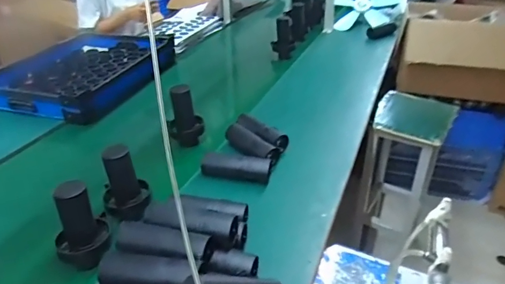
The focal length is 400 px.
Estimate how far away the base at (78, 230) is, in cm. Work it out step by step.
Opposite edges: (80, 180), (84, 270)
True size: about 15.9 cm
Apparent size = sqrt((84 - 80)^2 + (270 - 180)^2) = 90 px
Depth = focal length * true size / apparent size = 400 * 15.9 / 90 = 70.7 cm
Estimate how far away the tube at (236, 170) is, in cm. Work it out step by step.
Opposite edges: (201, 162), (270, 172)
True size: about 16.5 cm
Apparent size = sqrt((270 - 201)^2 + (172 - 162)^2) = 70 px
Depth = focal length * true size / apparent size = 400 * 16.5 / 70 = 94.3 cm
